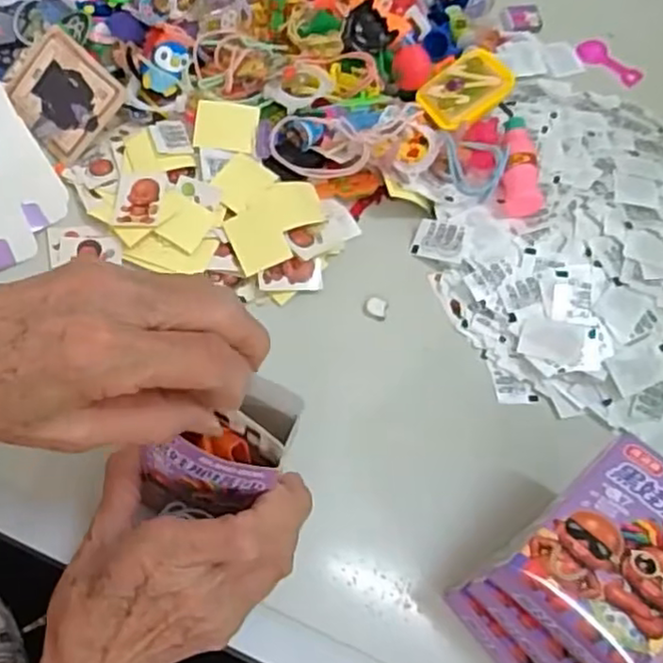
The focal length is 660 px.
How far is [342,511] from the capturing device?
0.367 m

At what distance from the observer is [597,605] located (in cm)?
29.4

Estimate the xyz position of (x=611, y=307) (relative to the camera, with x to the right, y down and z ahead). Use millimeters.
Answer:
(148, -10, 423)

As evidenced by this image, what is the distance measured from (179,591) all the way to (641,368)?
0.937 ft

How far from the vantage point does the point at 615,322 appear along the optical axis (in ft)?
1.381

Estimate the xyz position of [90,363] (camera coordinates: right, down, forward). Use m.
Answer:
(-0.076, 0.010, 0.195)

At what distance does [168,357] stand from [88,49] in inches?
12.73

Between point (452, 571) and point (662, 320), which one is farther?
point (662, 320)

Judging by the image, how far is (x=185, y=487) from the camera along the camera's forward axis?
11.72 inches

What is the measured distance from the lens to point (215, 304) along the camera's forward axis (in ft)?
0.751

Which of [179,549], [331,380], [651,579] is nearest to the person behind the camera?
[179,549]

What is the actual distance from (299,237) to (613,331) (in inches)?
7.17

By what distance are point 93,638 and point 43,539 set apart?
75 mm

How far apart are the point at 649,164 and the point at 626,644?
30.8 cm

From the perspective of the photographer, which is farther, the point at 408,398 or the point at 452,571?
the point at 408,398

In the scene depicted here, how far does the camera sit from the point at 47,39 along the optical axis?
1.441 feet

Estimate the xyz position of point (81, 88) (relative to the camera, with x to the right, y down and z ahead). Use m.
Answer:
(-0.168, -0.160, 0.426)

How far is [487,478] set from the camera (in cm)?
38.8

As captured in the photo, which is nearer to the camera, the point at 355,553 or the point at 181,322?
the point at 181,322

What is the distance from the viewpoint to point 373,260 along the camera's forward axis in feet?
1.437

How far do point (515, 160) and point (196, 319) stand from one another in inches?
11.25

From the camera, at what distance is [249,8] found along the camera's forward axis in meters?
0.466

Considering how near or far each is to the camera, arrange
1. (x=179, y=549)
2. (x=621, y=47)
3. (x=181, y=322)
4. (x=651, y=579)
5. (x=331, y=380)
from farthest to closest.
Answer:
(x=621, y=47) > (x=331, y=380) > (x=651, y=579) > (x=179, y=549) > (x=181, y=322)
